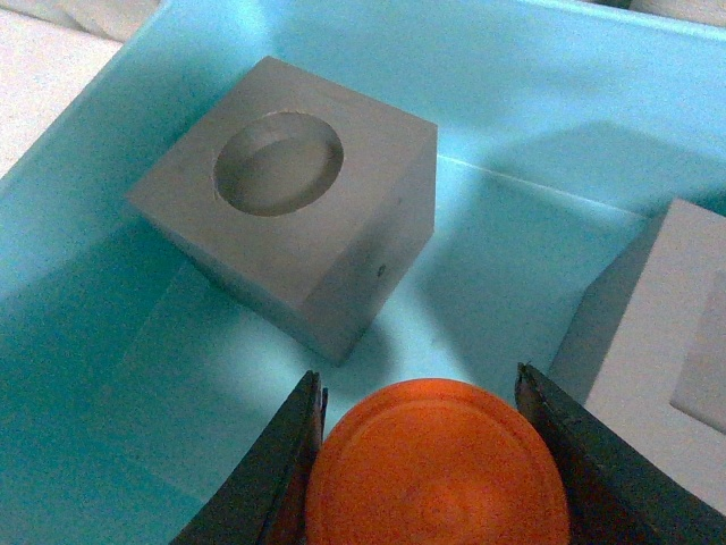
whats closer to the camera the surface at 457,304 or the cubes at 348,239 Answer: cubes at 348,239
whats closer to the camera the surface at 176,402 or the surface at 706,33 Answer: surface at 706,33
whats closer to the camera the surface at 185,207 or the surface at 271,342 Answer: surface at 185,207
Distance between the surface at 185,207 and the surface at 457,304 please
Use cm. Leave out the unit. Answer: 14.0
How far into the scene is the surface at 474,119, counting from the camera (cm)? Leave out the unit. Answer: 22.9
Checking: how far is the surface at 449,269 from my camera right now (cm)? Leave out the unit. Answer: 24.7
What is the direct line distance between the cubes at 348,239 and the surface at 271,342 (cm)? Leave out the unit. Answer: 9.8
